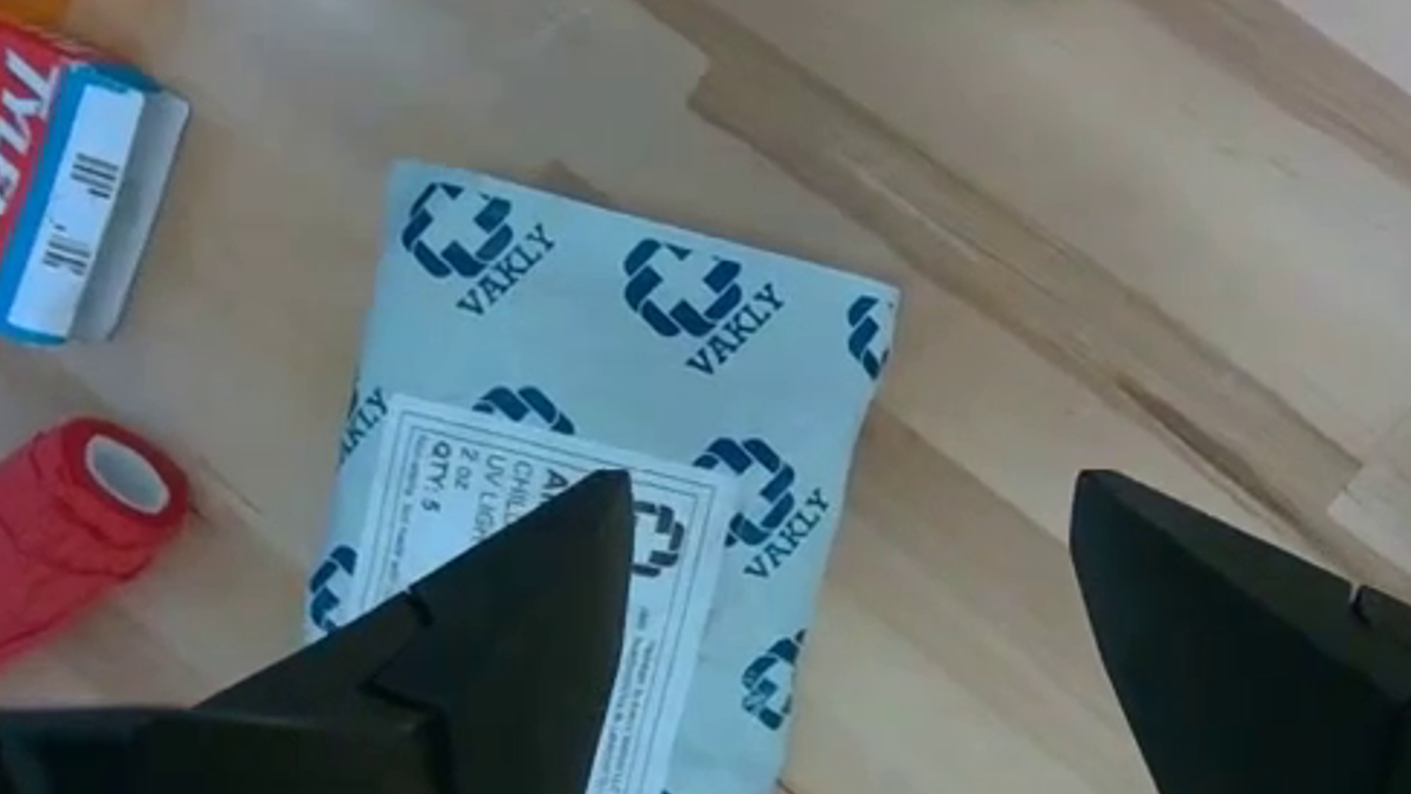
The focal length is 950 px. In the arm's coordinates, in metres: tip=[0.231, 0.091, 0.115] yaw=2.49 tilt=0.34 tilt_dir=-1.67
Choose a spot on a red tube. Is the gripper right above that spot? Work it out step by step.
Red tube: at (10, 554)
Going straight down, the gripper lands at: (923, 408)
Offset right in the picture ≈ -0.223 m
Offset up in the picture ≈ -0.038 m
Picture right, in the arm's axes = (cos(yaw), sin(yaw)) = (cos(2.49), sin(2.49)) = (-0.795, 0.606)
Picture up, in the arm's axes = (-sin(yaw), cos(yaw)) = (-0.606, -0.795)
Move = offset right · picture right + offset up · picture up = -0.223 · (-0.795, 0.606) + (-0.038) · (-0.606, -0.795) = (0.200, -0.105) m
New position = tip + move = (0.231, 0.091) + (0.200, -0.105) = (0.431, -0.014) m
Distance to move = √(0.200² + (-0.105)²) = 0.226 m
Lined up (within 0.02 m)? 0.226 ≥ 0.02, so no
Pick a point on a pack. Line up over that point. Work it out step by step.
Pack: at (647, 381)
Going straight down, the gripper lands at: (923, 408)
Offset right in the picture ≈ -0.055 m
Offset up in the picture ≈ 0.010 m
Picture right, in the arm's axes = (cos(yaw), sin(yaw)) = (cos(2.49), sin(2.49)) = (-0.795, 0.606)
Picture up, in the arm's axes = (-sin(yaw), cos(yaw)) = (-0.606, -0.795)
Move = offset right · picture right + offset up · picture up = -0.055 · (-0.795, 0.606) + 0.010 · (-0.606, -0.795) = (0.038, -0.041) m
New position = tip + move = (0.231, 0.091) + (0.038, -0.041) = (0.269, 0.050) m
Distance to move = √(0.038² + (-0.041)²) = 0.056 m
Already lined up (within 0.02 m)? 0.056 ≥ 0.02, so no
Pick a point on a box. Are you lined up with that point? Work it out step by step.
Box: at (10, 163)
Going straight down, the gripper lands at: (923, 408)
Offset right in the picture ≈ -0.232 m
Offset up in the picture ≈ 0.060 m
Picture right, in the arm's axes = (cos(yaw), sin(yaw)) = (cos(2.49), sin(2.49)) = (-0.795, 0.606)
Picture up, in the arm's axes = (-sin(yaw), cos(yaw)) = (-0.606, -0.795)
Move = offset right · picture right + offset up · picture up = -0.232 · (-0.795, 0.606) + 0.060 · (-0.606, -0.795) = (0.148, -0.188) m
New position = tip + move = (0.231, 0.091) + (0.148, -0.188) = (0.379, -0.097) m
Distance to move = √(0.148² + (-0.188)²) = 0.239 m
Lined up (within 0.02 m)? 0.239 ≥ 0.02, so no
